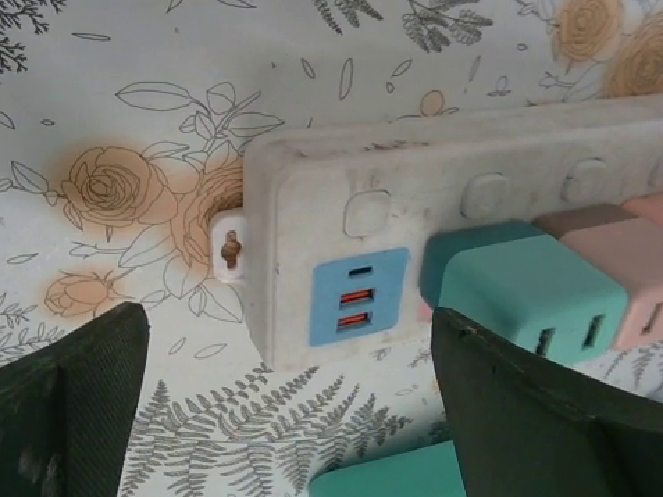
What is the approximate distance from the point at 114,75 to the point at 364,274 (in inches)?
3.73

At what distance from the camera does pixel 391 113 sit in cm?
18.5

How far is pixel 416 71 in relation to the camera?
181mm

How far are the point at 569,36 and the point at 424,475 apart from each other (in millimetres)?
205

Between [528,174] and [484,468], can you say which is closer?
[484,468]

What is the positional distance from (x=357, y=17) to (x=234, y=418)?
166 millimetres

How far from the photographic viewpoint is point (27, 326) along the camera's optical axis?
16.9 cm

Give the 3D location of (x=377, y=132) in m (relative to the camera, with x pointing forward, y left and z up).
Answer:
(0.171, -0.014, 0.036)

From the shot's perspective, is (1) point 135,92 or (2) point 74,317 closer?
(1) point 135,92

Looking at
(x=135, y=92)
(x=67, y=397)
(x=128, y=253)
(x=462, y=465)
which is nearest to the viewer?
(x=67, y=397)

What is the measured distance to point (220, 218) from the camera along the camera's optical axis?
0.572 ft

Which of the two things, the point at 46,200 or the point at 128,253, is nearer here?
the point at 46,200

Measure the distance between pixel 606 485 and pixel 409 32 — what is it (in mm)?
142

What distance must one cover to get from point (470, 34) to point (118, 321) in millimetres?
142

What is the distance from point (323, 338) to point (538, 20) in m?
0.131

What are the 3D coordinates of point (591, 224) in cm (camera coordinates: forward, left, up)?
(19.4, -8.9, 0.8)

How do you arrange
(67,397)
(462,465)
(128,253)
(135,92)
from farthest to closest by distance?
(128,253)
(135,92)
(462,465)
(67,397)

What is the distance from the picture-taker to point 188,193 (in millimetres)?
169

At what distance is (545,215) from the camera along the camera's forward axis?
196 mm

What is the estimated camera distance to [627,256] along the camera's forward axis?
17.5cm

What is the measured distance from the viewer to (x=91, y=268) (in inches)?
6.61

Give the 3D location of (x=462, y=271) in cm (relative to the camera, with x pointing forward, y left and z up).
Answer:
(16.6, -3.9, -0.7)

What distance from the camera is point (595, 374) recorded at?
0.346 metres
